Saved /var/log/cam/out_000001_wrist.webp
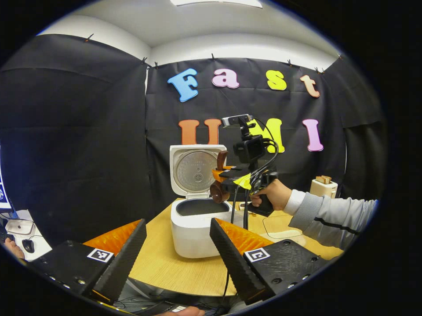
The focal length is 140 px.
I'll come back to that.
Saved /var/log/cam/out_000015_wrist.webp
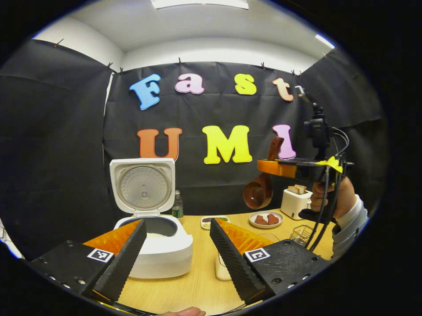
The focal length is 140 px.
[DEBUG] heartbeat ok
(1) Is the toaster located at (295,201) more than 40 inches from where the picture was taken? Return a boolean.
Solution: false
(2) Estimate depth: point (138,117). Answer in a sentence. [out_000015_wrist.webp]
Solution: Point (138,117) sits about 34.8 inches away.
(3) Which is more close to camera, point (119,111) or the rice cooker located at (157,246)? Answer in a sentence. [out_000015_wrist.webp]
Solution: The nearer one is the rice cooker located at (157,246).
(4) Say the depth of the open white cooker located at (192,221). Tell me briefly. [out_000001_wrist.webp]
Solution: About 12.5 inches from the camera.
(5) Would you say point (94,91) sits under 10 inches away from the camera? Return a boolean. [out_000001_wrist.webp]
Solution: false
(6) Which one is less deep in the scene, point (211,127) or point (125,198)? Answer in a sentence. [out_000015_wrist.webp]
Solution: Point (125,198) is closest.
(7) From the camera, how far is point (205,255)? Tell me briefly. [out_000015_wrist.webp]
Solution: 15.8 inches, roughly.
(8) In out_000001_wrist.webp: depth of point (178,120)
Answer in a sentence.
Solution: That's 40.0 inches.
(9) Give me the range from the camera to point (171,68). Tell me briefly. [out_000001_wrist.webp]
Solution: 39.1 inches from the camera.
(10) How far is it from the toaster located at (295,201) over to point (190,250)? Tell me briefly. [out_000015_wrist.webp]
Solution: Looks like 24.6 inches.
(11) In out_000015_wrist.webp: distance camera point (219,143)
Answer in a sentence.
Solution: It's roughly 37.3 inches from the lens.
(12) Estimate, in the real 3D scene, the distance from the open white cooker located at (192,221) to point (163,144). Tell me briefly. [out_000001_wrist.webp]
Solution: Just about 32.3 inches.
